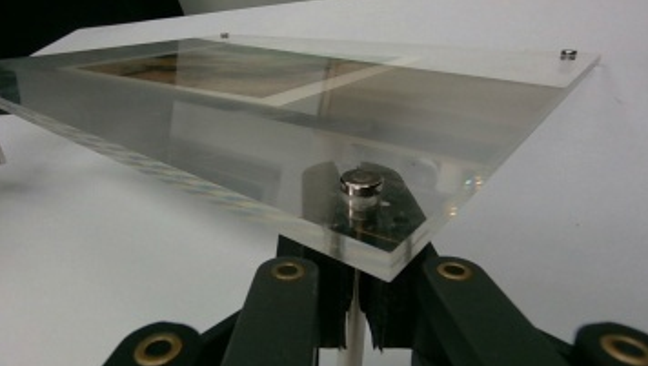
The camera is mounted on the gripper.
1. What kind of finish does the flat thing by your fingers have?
Smooth, glossy and see-through
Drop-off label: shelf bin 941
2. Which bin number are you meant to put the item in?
Bin 941
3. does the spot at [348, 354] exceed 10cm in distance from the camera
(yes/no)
no
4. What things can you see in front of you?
I can see a clear panel with metal studs at its corners, a picture-like sheet in it, a white surface and my dark gripper fingers.
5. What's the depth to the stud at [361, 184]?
8.3cm
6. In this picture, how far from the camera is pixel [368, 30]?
34.5cm
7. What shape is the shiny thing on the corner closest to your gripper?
It is a short, round cylinder.
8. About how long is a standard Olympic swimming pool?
About 50 metres
